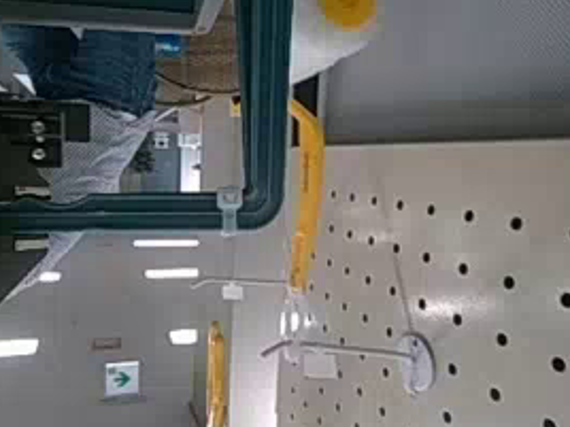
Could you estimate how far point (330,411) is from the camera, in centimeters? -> It's 39.2 cm away.
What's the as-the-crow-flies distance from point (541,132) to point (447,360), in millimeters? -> Best guess: 133 mm.
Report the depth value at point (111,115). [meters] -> Around 1.132 m.
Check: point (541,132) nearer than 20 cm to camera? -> No.
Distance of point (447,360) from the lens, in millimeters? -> 271 mm.
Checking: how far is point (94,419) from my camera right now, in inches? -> Maybe 113.2 in.
